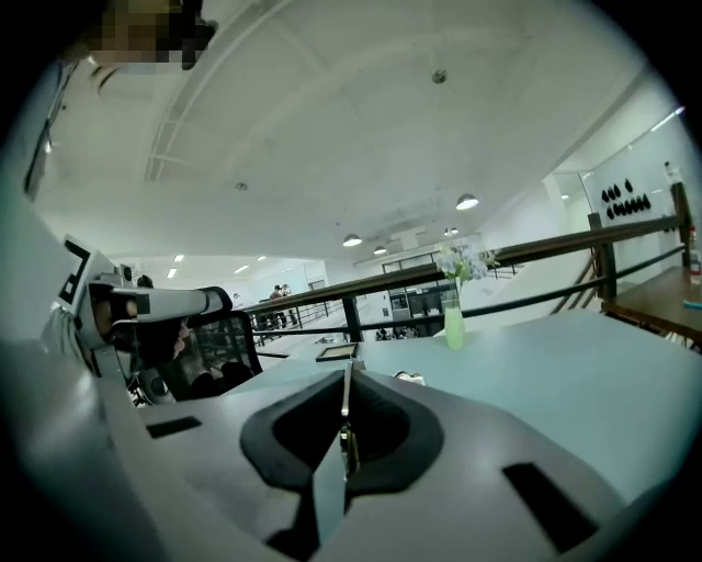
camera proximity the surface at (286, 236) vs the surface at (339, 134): surface at (339, 134)
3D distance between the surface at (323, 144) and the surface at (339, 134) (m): 0.31
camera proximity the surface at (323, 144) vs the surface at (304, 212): surface at (323, 144)
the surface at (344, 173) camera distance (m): 3.01
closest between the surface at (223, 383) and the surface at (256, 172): surface at (223, 383)
